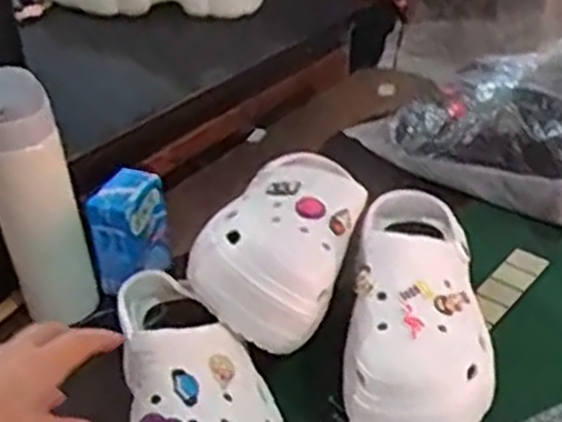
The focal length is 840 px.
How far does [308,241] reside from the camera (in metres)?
0.68

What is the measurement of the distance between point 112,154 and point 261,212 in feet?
0.91

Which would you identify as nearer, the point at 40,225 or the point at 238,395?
the point at 238,395

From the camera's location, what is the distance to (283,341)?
659mm

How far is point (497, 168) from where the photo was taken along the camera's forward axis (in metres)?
0.90

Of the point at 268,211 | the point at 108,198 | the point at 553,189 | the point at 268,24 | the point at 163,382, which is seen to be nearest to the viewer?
the point at 163,382

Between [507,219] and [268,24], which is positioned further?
[268,24]

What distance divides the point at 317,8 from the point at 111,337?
0.76 metres

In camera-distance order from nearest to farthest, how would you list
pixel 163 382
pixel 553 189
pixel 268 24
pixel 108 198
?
pixel 163 382 < pixel 108 198 < pixel 553 189 < pixel 268 24

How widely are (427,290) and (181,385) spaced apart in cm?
20.6

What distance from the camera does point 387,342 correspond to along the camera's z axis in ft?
2.08

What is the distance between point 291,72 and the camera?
1091 millimetres

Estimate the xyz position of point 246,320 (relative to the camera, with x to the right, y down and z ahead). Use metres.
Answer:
(-0.026, 0.085, 0.659)

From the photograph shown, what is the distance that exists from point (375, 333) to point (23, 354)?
0.25 metres

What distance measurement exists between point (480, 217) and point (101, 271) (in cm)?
41.8

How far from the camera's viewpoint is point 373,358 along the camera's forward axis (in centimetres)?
62.8

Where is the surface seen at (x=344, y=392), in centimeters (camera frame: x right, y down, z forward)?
(5.0, 14.2, 65.1)

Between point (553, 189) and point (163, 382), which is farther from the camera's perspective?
point (553, 189)

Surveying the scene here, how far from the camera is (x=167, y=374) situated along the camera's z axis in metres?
0.59

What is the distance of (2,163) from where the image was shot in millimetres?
707

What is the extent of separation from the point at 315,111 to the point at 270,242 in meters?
0.50

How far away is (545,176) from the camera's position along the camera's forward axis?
86.5cm

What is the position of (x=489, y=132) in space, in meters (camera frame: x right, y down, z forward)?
(0.231, -0.087, 0.923)
